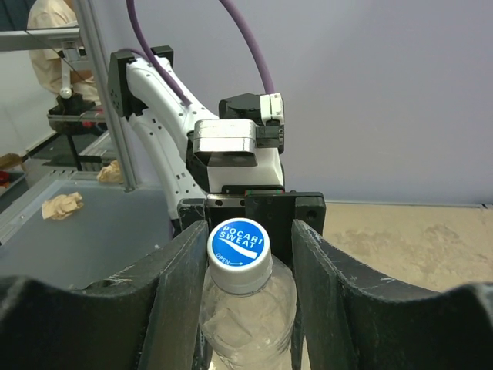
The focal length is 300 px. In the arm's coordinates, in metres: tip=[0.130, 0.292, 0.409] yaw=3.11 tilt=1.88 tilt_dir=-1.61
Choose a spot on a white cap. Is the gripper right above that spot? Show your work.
White cap: pixel (239, 243)
Spot straight below the gripper: (249, 226)
Offset right in the image ≈ -0.005 m
Offset up in the image ≈ -0.013 m
Image right, in the arm's axes = (cos(yaw), sin(yaw)) = (cos(3.11), sin(3.11)) = (-1.000, 0.032)
Image up, in the arm's axes = (-sin(yaw), cos(yaw)) = (-0.032, -1.000)
Move = offset right × image right + offset up × image up = -0.005 × (-1.000, 0.032) + (-0.013) × (-0.032, -1.000) = (0.005, 0.013) m
Goal = tip + move = (0.130, 0.292) + (0.005, 0.013) = (0.135, 0.305) m
Distance to move = √(0.005² + 0.013²) = 0.014 m
Lined up (within 0.02 m)? 0.014 < 0.02, so yes
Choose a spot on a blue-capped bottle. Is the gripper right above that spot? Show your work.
Blue-capped bottle: pixel (249, 297)
Spot straight below the gripper: (249, 226)
Offset right in the image ≈ 0.000 m
Offset up in the image ≈ -0.023 m
Image right, in the arm's axes = (cos(yaw), sin(yaw)) = (cos(3.11), sin(3.11)) = (-1.000, 0.032)
Image up, in the arm's axes = (-sin(yaw), cos(yaw)) = (-0.032, -1.000)
Move = offset right × image right + offset up × image up = 0.000 × (-1.000, 0.032) + (-0.023) × (-0.032, -1.000) = (0.001, 0.023) m
Goal = tip + move = (0.130, 0.292) + (0.001, 0.023) = (0.131, 0.315) m
Distance to move = √(0.001² + 0.023²) = 0.023 m
Lined up (within 0.02 m)? 0.023 ≥ 0.02, so no
